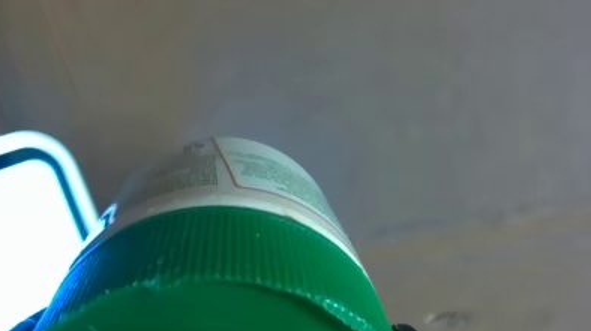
### Give me the range from the camera to the point at [9, 211]. (in centimeters) Just the number.
18.4

### which of the point at [197, 113] and the point at [54, 330] does the camera see from farther away
point at [197, 113]

### Which one is deeper in the image, the point at [135, 321] or the point at [495, 255]?
point at [495, 255]

### Measure the straight-line distance from the point at [335, 41] to the point at [54, 330]. (in centimeters) Just the number.
18.7

